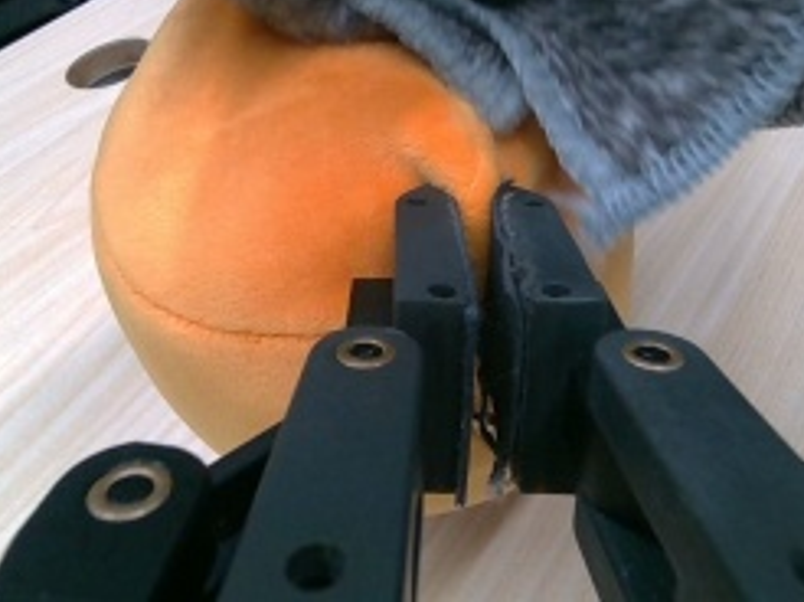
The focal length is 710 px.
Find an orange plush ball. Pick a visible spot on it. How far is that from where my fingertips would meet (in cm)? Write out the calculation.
Where the fingertips would meet: at (469, 256), depth: about 11.4 cm
Orange plush ball: at (272, 260), depth: about 9.9 cm
Forward = object depth - fingertip depth = 9.9 - 11.4 = -1.5 cm
Right of the fingertips: about -2.8 cm
Down from the fingertips: about 0.0 cm
Total distance = sqrt(forward^2 + right^2 + down^2) = sqrt((-1.5)^2 + (-2.8)^2 + 0.0^2) = 3.2 cm
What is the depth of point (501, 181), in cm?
10.0
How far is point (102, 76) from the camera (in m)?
0.387
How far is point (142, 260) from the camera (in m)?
0.107
